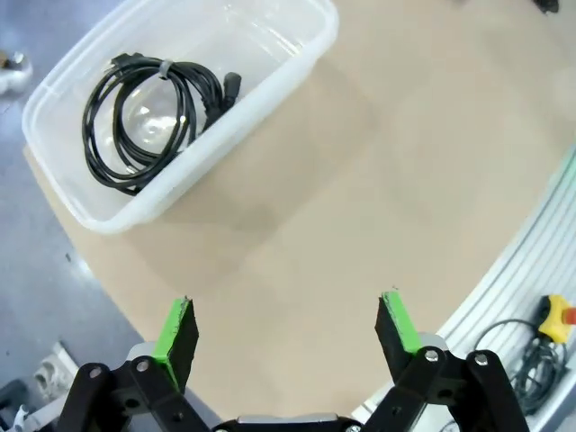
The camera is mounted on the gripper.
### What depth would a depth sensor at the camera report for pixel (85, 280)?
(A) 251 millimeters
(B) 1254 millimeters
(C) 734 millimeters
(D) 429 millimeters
(B) 1254 millimeters

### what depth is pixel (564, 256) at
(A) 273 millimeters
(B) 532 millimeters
(B) 532 millimeters

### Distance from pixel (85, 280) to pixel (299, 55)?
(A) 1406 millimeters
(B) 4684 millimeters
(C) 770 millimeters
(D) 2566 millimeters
(A) 1406 millimeters

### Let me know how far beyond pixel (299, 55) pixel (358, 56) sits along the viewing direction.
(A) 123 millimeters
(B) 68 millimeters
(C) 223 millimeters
(A) 123 millimeters

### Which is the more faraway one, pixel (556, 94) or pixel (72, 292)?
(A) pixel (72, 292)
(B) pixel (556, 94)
(A) pixel (72, 292)

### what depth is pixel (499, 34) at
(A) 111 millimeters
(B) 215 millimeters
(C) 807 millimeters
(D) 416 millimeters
(D) 416 millimeters

